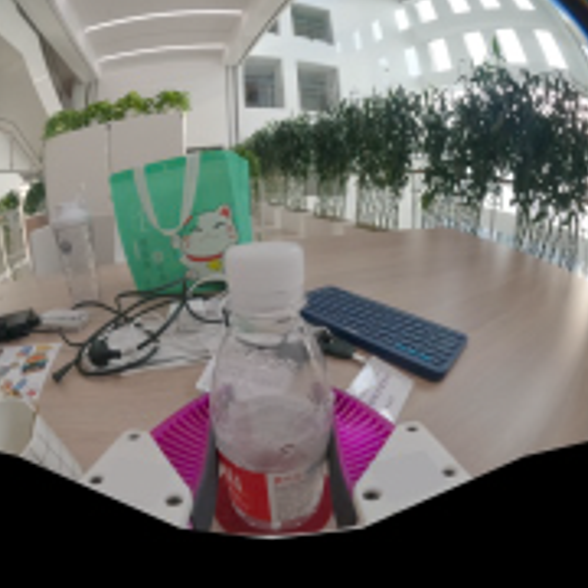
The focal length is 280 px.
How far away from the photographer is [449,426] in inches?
8.40

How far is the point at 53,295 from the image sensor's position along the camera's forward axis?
0.505 m

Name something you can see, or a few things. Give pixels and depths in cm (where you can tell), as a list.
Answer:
- clear plastic water bottle (269, 406)
- red label band (253, 494)
- green shopping bag (184, 217): 45.2 cm
- dark keyboard (387, 331): 35.0 cm
- cup (4, 419)

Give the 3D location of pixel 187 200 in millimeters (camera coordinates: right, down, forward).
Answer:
(-179, -158, 444)

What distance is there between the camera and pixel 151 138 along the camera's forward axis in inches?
84.34

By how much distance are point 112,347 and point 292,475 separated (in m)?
0.331

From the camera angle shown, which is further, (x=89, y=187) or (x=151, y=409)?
(x=89, y=187)

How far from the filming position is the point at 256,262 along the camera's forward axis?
3.61 inches

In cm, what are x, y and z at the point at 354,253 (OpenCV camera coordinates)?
(17.2, -11.4, 79.1)

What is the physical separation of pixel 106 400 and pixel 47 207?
114.50 inches

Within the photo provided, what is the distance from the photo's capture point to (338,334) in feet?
1.194

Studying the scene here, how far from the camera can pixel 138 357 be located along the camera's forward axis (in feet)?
1.040

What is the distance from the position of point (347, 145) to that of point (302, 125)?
0.949 meters

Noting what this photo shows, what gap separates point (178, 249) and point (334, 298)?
0.926 ft

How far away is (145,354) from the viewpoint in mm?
320

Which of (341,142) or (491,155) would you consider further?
(341,142)

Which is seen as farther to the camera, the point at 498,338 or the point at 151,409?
the point at 498,338

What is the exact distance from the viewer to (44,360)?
27.9cm
